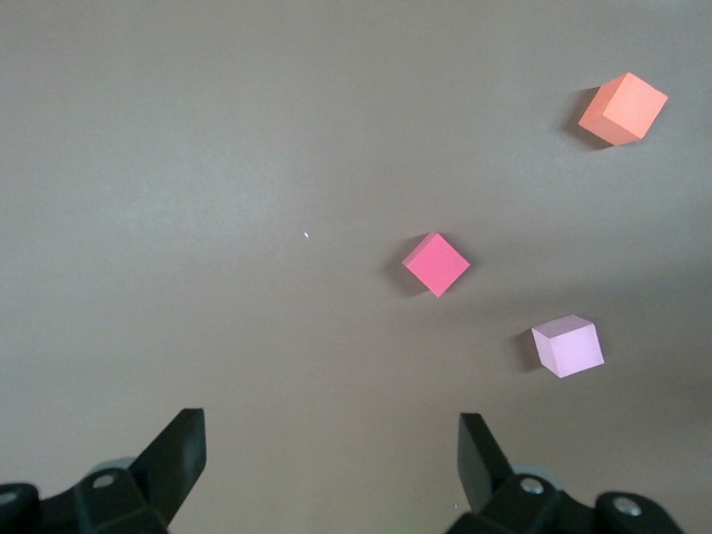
Tell me the width of the pink cube near (626, 105) in the real world. Measure in inches. A rough figure will do. Format: JSON
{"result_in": 3}
Is the pink block near (434, 260) more than 1 inch wide, edge to edge? Format: JSON
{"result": true}
How far back from the lens is the pink block near (434, 260)? Measure in inches. A rough figure will do. Format: JSON
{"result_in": 22}
